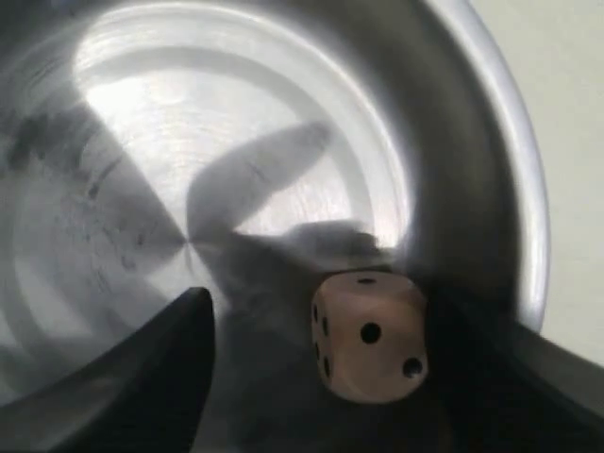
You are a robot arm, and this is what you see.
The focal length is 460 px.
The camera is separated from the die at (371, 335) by 11.9 cm.
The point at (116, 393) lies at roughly 6.9 cm from the camera.
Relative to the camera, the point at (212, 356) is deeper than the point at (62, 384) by 4.4 cm.
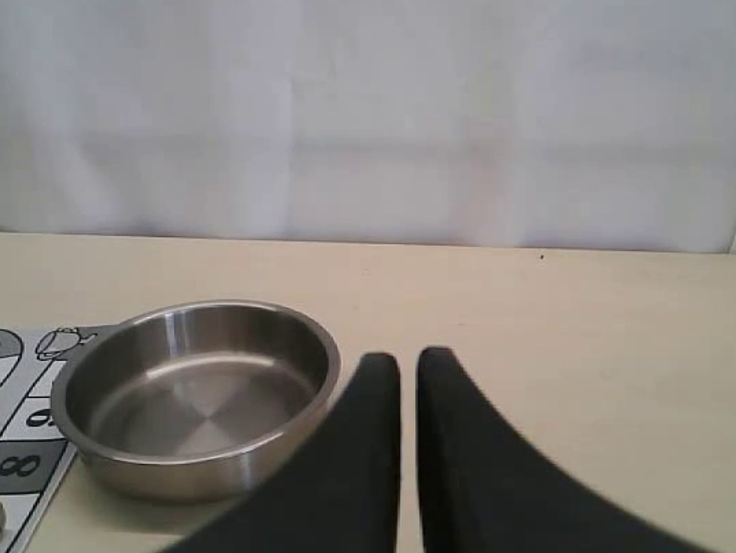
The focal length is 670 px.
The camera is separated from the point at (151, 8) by 61.5 cm.
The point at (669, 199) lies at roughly 69.2 cm from the camera.
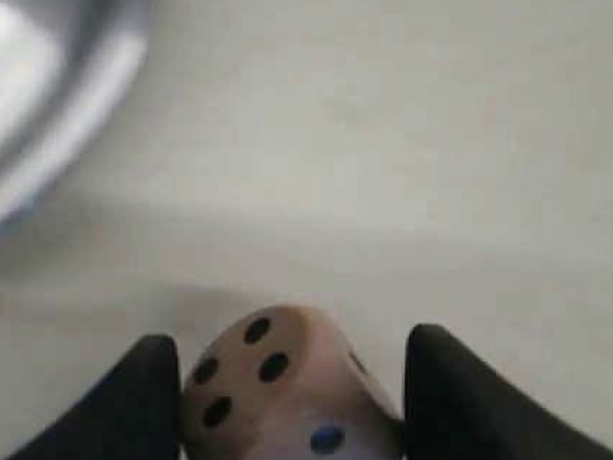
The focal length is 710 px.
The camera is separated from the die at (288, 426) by 10.4 cm.
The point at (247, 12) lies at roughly 18.9 cm from the camera.
